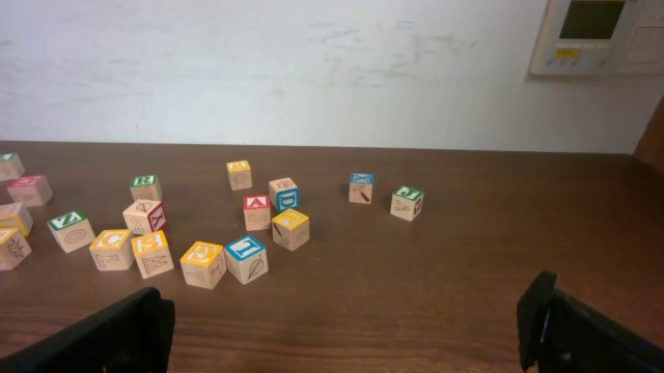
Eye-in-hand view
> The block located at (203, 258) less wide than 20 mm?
No.
